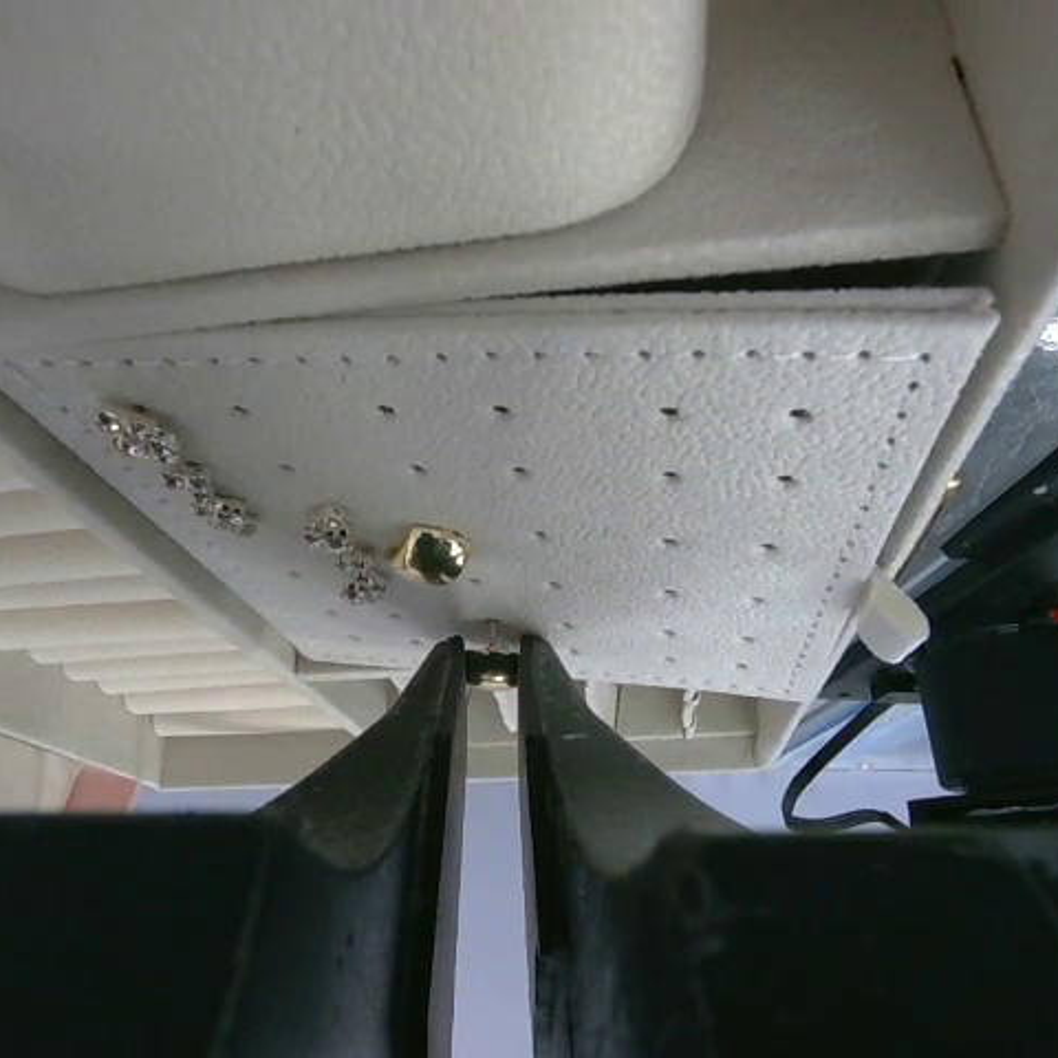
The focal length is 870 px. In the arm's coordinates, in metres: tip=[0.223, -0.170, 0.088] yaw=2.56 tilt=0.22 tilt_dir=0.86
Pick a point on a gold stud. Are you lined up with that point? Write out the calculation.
Gold stud: at (433, 556)
Going straight down, the gripper lands at: (492, 639)
Gap right in the picture ≈ -0.006 m
Gap up in the picture ≈ 0.040 m
Picture right, in the arm's axes = (cos(yaw), sin(yaw)) = (cos(2.56), sin(2.56)) = (-0.836, 0.549)
Picture up, in the arm's axes = (-sin(yaw), cos(yaw)) = (-0.549, -0.836)
Move = gap right × picture right + gap up × picture up = -0.006 × (-0.836, 0.549) + 0.040 × (-0.549, -0.836) = (-0.017, -0.037) m
New position = tip + move = (0.223, -0.170) + (-0.017, -0.037) = (0.206, -0.207) m
Distance to move = √((-0.017)² + (-0.037)²) = 0.041 m
Lined up (within 0.02 m)? 0.041 ≥ 0.02, so no
